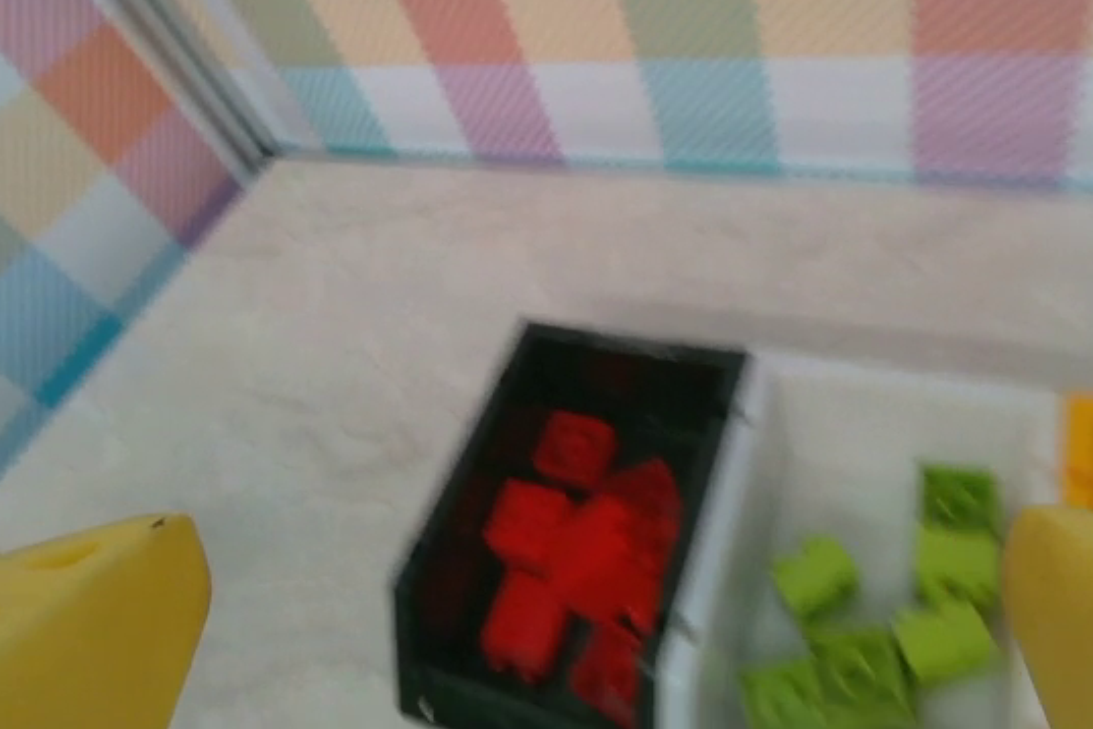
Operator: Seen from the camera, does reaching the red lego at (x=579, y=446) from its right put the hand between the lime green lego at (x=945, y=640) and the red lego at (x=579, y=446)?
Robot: Yes
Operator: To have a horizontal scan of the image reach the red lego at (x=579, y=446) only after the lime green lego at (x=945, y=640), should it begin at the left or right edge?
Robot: Right
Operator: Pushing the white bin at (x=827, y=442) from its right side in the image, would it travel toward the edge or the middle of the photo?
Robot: The middle
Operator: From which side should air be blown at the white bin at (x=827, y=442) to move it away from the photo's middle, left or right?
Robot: Left
